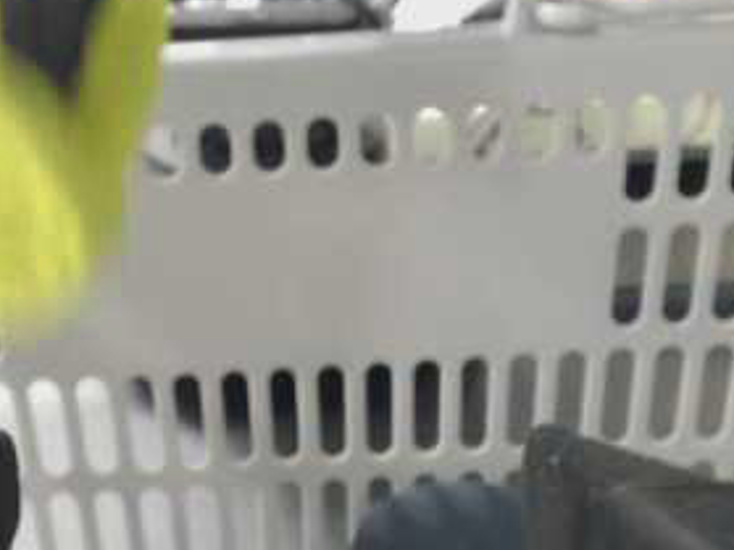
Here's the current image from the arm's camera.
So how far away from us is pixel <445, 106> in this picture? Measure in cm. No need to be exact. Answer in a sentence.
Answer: Measured from the camera, pixel <445, 106> is 48 cm away.
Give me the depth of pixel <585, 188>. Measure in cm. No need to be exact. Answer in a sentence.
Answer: Measured from the camera, pixel <585, 188> is 51 cm away.
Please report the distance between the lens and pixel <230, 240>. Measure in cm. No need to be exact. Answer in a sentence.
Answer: The z-distance from the camera to pixel <230, 240> is 50 cm.
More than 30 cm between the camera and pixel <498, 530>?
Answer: Yes.
